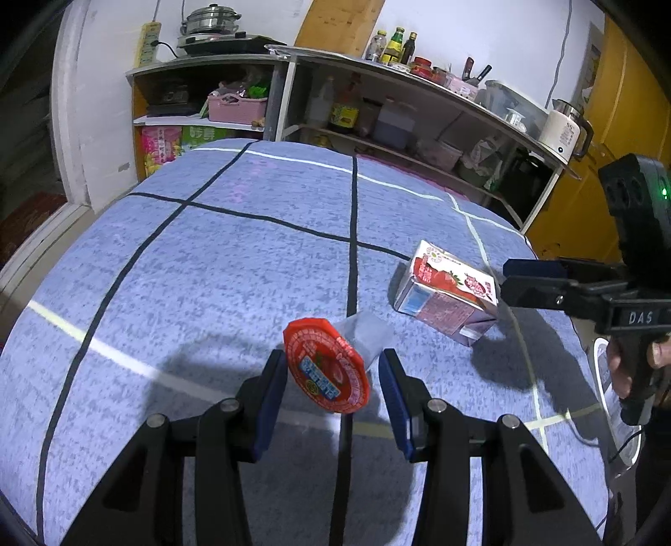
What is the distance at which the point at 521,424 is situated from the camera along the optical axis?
0.058 metres

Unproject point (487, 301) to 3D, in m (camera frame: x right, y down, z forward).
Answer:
(0.109, 0.009, 0.158)

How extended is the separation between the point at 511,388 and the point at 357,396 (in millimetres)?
147

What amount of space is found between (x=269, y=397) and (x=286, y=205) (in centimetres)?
19.9

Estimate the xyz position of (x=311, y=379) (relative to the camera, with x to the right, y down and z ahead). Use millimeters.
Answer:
(-9, 40, 108)

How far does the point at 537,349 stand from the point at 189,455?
0.905ft

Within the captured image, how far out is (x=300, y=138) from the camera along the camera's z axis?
1.013 m

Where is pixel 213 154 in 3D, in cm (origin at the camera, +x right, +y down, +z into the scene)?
(-16.4, -18.6, 29.5)

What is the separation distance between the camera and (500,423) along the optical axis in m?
0.062

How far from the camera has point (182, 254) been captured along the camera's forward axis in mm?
165

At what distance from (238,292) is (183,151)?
1.088 meters

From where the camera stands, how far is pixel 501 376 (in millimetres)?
160

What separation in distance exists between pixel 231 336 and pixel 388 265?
0.139m

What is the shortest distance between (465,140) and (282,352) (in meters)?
1.278

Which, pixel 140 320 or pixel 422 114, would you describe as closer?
pixel 140 320

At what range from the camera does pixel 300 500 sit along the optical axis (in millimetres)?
88

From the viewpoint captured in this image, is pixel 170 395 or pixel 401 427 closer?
pixel 401 427

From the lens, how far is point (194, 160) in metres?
0.276

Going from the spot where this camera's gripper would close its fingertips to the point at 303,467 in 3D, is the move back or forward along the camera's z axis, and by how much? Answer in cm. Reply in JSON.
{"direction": "back", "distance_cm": 3.1}

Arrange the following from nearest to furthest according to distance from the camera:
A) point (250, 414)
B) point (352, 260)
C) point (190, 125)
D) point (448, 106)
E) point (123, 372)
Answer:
1. point (250, 414)
2. point (123, 372)
3. point (352, 260)
4. point (190, 125)
5. point (448, 106)

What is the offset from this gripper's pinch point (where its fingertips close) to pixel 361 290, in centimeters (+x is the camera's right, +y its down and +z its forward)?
(2.1, -3.4, 5.6)

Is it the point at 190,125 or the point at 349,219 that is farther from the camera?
the point at 190,125

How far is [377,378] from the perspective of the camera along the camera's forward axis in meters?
0.140

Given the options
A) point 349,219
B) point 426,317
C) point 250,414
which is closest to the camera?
point 250,414

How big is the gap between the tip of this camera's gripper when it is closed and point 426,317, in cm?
8.1

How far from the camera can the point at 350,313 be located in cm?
16.9

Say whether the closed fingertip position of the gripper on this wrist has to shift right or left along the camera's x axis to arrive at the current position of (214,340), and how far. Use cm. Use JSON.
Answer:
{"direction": "left", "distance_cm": 6.5}
